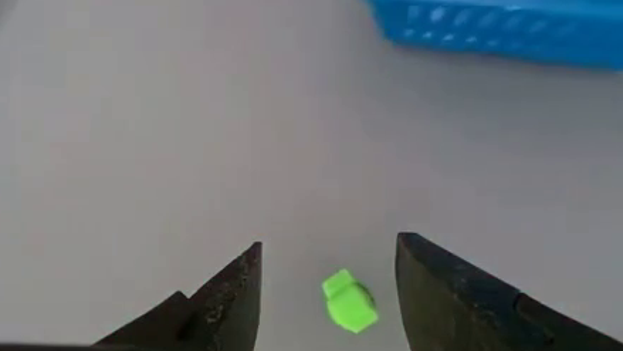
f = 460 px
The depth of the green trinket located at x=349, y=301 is 15 centimeters.
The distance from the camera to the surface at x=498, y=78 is 17 centimeters.
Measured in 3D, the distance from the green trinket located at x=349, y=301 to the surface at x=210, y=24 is 12 centimeters.
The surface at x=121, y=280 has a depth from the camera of 17 centimeters.
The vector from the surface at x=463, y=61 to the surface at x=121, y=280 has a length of 15 centimeters.
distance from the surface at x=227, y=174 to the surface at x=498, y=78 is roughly 11 centimeters
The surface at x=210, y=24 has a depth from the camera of 18 centimeters.
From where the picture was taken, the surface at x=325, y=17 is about 18 centimeters away.
